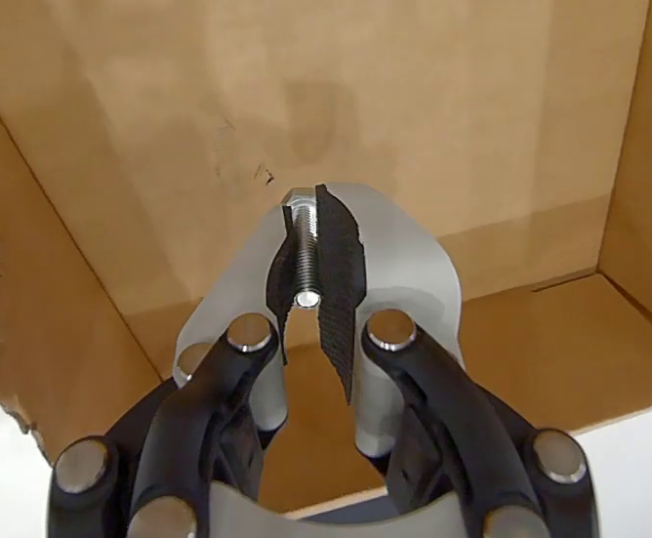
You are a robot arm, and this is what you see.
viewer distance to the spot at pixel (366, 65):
0.138 meters
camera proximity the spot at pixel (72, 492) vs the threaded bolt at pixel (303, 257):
the spot at pixel (72, 492)
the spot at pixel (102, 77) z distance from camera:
0.131 meters
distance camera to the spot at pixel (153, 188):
0.155 meters
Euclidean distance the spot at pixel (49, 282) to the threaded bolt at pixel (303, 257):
0.079 meters
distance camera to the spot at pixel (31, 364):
0.128 meters
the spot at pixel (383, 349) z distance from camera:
0.086 meters
